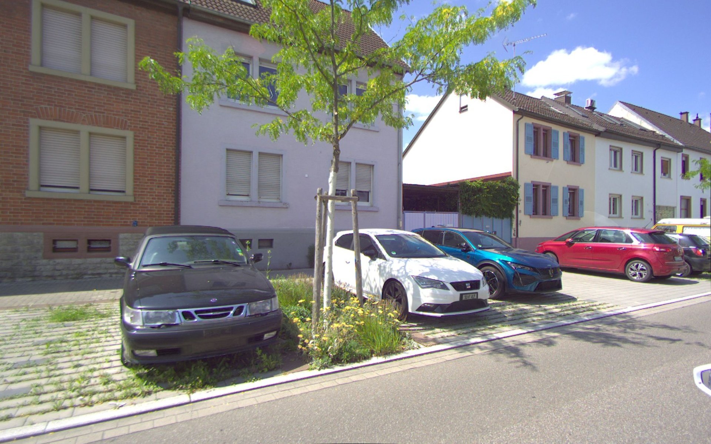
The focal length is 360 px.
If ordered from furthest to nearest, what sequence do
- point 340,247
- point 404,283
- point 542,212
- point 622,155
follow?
point 622,155 → point 542,212 → point 340,247 → point 404,283

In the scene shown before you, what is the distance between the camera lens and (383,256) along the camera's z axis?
6448 millimetres

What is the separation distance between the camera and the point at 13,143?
8575 millimetres

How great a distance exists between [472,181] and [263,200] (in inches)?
371

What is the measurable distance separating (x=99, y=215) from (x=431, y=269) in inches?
342

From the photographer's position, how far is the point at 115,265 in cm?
955

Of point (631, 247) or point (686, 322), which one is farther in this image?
point (631, 247)

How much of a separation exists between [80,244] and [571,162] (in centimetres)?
2237

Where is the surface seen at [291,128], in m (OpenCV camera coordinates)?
(-1.11, -1.55, 6.07)

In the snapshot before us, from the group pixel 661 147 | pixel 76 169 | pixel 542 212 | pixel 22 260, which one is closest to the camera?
pixel 22 260

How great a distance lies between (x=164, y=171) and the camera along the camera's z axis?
10.2 metres

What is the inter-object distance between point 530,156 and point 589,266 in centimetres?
801

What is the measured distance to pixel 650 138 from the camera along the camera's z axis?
24.4 metres

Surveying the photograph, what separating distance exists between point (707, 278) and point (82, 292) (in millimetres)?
16787

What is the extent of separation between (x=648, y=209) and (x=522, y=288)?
24100 mm

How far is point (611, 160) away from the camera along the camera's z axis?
75.4 feet

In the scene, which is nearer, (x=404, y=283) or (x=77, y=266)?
(x=404, y=283)

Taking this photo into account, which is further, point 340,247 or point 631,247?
point 631,247

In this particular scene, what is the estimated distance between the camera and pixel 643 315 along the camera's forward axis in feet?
21.6

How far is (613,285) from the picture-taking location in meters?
9.79

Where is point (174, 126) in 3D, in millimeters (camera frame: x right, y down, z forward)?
(-5110, -2635, 10163)

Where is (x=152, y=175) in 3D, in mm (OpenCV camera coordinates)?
(-5673, -1292, 10054)

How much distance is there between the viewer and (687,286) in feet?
32.4
